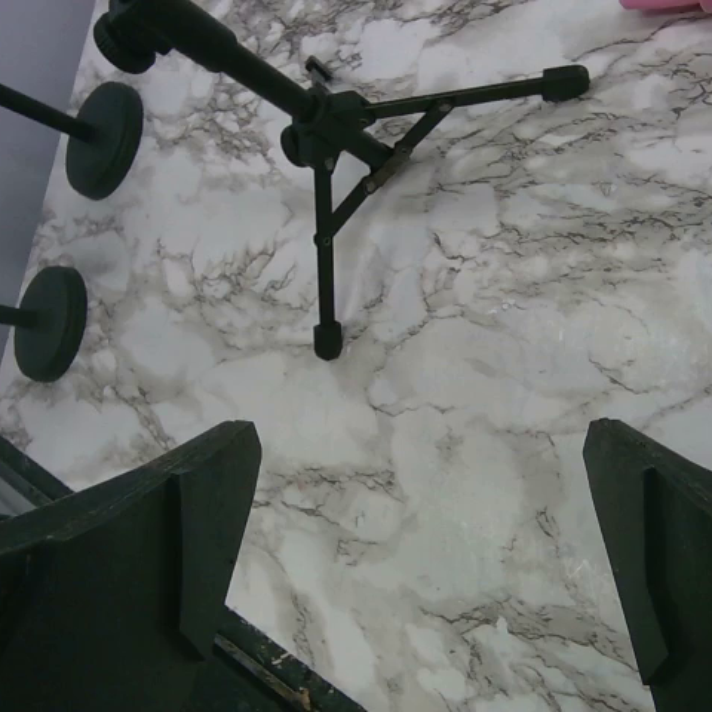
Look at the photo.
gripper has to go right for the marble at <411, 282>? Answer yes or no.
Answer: no
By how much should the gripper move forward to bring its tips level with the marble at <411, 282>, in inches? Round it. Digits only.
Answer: 6
